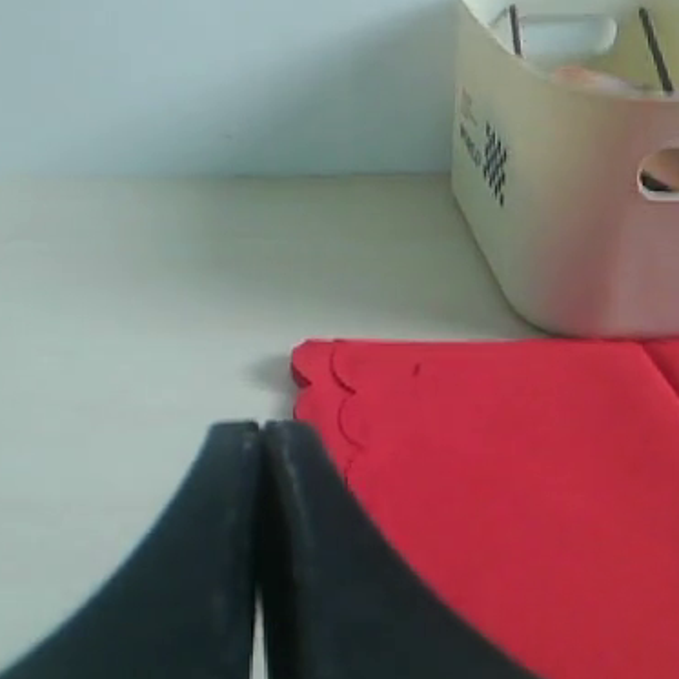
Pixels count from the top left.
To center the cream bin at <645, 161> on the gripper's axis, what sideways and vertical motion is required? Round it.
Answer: Move 18 centimeters right and 4 centimeters down.
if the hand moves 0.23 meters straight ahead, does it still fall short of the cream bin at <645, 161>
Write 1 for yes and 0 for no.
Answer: 1
